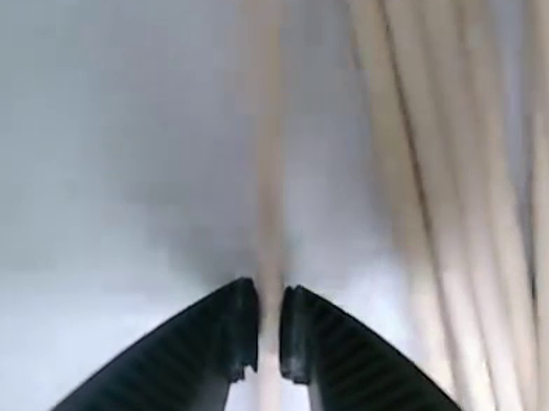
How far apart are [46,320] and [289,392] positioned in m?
0.06

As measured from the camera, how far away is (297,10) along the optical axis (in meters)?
0.13

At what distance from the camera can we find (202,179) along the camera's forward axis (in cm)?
14.4

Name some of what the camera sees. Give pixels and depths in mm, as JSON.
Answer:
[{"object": "single pale wooden chopstick", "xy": [265, 77], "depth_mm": 130}]

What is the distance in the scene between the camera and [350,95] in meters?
0.13

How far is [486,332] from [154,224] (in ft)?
0.26

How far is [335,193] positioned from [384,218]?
0.041 feet

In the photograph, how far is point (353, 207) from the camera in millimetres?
139

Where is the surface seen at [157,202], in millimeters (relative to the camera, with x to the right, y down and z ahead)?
(-27, -1, 145)

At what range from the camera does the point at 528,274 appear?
0.14 m

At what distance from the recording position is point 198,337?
0.383 feet

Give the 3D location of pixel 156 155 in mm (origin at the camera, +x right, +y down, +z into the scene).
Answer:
(-26, -11, 141)

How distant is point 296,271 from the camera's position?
14.2 cm

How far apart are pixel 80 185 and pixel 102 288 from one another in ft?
0.09

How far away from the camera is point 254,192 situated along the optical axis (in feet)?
0.47
